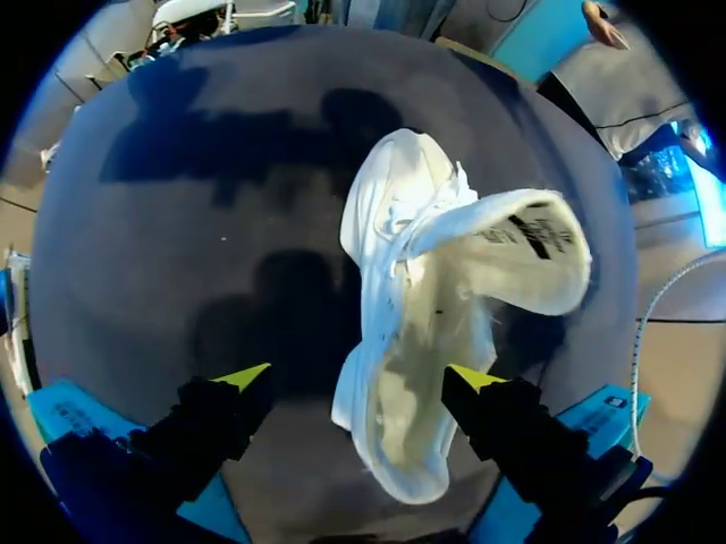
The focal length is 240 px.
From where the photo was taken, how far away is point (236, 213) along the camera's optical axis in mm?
202

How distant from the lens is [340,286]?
0.214 m

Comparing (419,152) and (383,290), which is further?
(419,152)

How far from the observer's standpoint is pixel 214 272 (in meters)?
0.197

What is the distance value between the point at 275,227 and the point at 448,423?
0.215 metres

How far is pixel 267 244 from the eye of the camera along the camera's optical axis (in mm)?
206

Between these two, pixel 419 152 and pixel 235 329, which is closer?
pixel 419 152

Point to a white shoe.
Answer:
[397,339]

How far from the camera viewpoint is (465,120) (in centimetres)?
24.6

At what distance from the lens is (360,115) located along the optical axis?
224mm

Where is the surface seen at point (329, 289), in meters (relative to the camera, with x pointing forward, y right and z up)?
(0.212, -0.028, -0.011)

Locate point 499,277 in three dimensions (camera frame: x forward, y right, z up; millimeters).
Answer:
(106, 70, 0)

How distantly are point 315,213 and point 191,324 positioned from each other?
0.166 m

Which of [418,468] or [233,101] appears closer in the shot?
[418,468]

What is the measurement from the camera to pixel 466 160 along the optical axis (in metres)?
0.241

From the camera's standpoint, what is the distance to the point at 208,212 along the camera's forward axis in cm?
19.7

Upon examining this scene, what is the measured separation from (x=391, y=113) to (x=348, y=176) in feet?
0.340

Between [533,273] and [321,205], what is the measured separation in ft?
0.599
